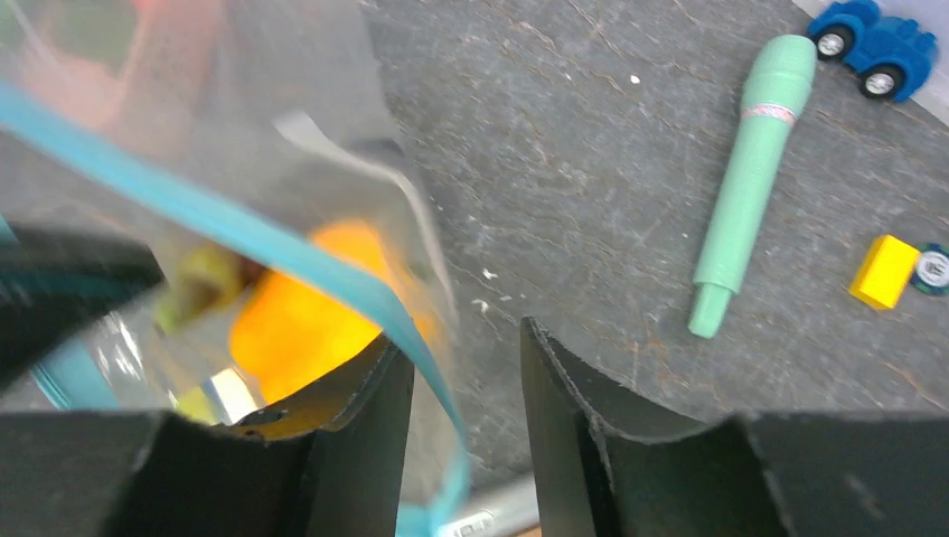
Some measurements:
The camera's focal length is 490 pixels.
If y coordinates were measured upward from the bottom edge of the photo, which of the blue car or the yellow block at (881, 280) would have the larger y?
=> The blue car.
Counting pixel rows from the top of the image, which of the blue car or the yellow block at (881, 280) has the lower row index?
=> The blue car.
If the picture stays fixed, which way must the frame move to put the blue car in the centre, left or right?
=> Right.
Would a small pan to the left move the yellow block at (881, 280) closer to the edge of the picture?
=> Yes.
